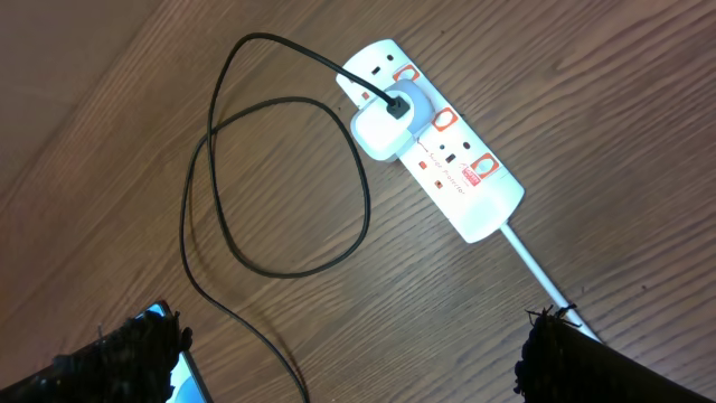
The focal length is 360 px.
Is point [28, 290] more distant from the camera than 100 cm?
A: Yes
B: No
Answer:
B
Estimate how far point [380, 283] lies from the socket at [449, 151] in the physical scene.
A: 15 cm
B: 21 cm
Answer:
A
distance camera the socket at [449, 151]
A: 58 cm
B: 32 cm
Answer:
B
What's the spatial distance between the red-marked switches at [444, 118] and the white adapter at [384, 127]?
A: 8 cm
B: 6 cm
Answer:
B
What depth does the camera see the white adapter at [384, 127] at?
A: 30 cm
B: 44 cm
Answer:
A
Please report the distance between the lens and the red-marked switches at [444, 118].
A: 48 cm
B: 21 cm
C: 71 cm
D: 32 cm
Answer:
D
does point [483, 208] exceed 40 cm in distance from the camera
A: Yes
B: No
Answer:
B
